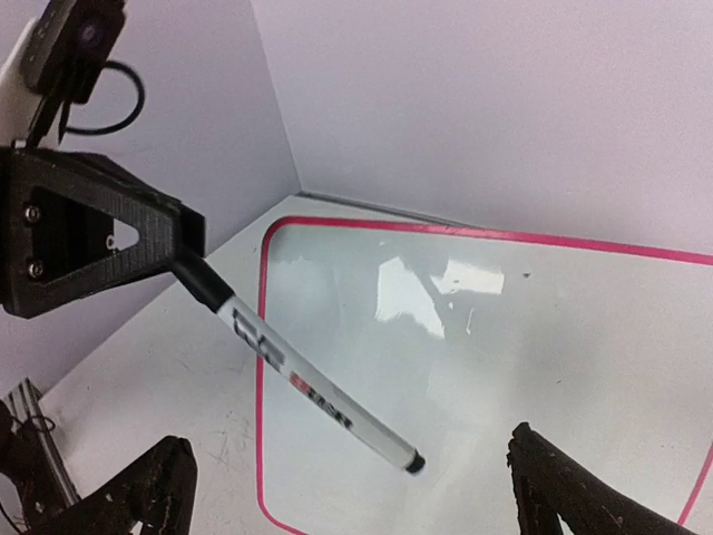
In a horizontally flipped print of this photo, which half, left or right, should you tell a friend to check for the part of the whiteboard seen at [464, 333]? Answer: left
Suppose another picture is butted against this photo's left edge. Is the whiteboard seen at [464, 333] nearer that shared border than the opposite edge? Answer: no
